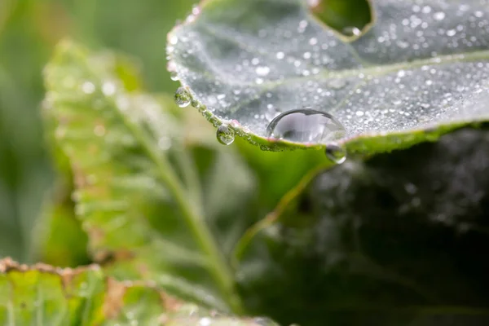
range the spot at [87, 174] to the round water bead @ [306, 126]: 3.8 cm
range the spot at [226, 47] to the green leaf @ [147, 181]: 3.0 cm
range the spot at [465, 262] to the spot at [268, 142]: 3.3 cm
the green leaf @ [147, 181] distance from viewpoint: 11.7 cm
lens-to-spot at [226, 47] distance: 9.4 cm
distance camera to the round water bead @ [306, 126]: 8.7 cm
